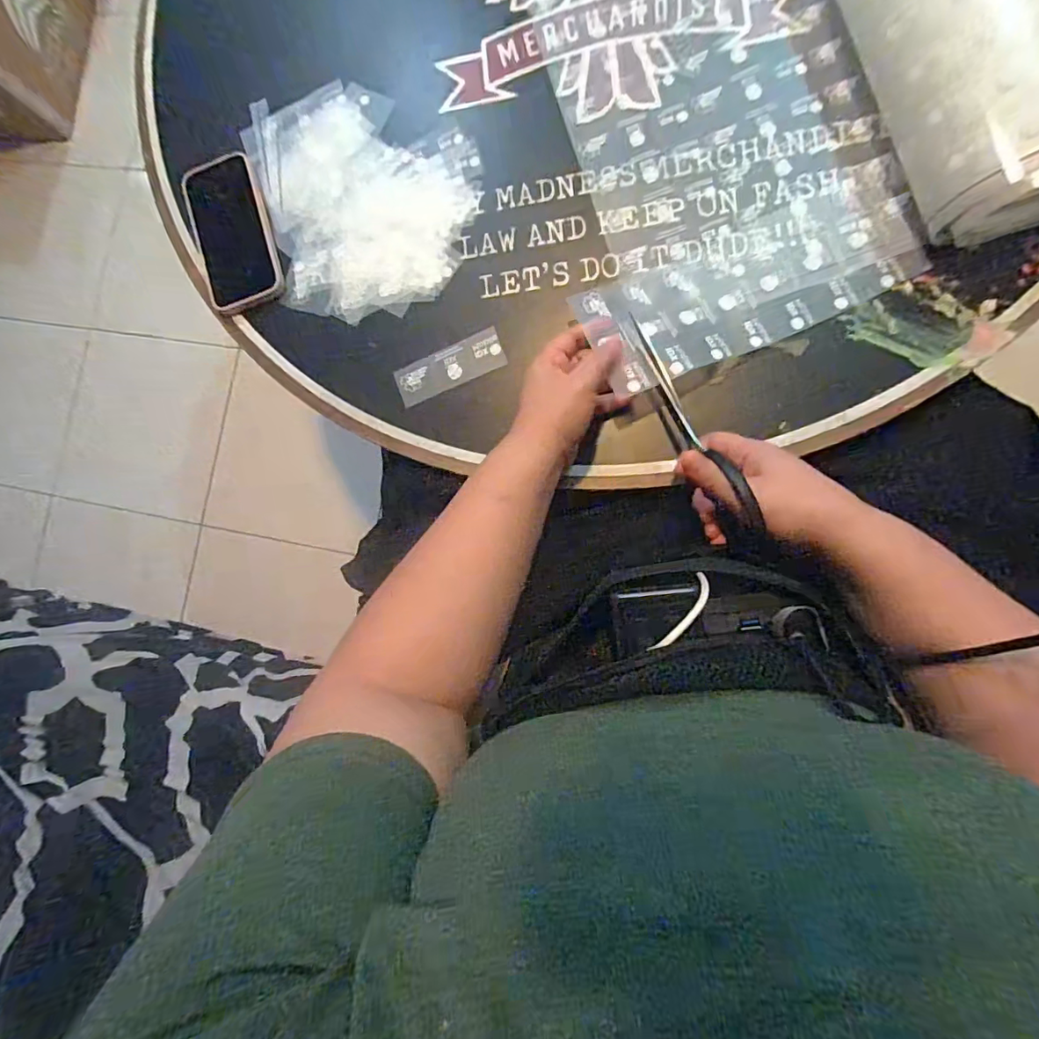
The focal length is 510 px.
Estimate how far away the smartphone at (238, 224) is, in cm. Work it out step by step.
Edges: (213, 159), (254, 307)
Physical size across the line of sight ≈ 14.9 cm
Size in pixels = √((254 − 213)² + (307 − 159)²) = 154 px
Depth = focal length × physical size / size in pixels = 510 × 14.9 / 154 = 49.3 cm
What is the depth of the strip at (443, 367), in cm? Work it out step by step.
Edges: (398, 390), (501, 345)
Physical size across the line of sight ≈ 10.3 cm
Size in pixels = √((501 − 398)² + (390 − 345)²) = 112 px
Depth = focal length × physical size / size in pixels = 510 × 10.3 / 112 = 46.9 cm
